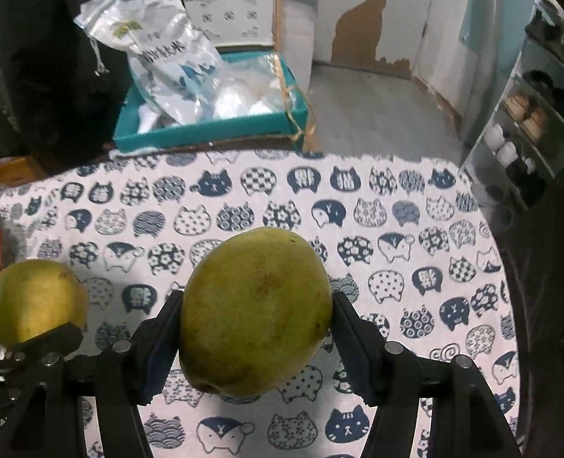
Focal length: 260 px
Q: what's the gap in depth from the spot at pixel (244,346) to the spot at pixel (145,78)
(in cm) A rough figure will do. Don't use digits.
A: Thirty centimetres.
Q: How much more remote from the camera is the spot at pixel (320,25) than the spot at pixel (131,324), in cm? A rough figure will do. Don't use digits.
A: Eighty-nine centimetres.
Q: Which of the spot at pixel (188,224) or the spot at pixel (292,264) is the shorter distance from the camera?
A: The spot at pixel (292,264).
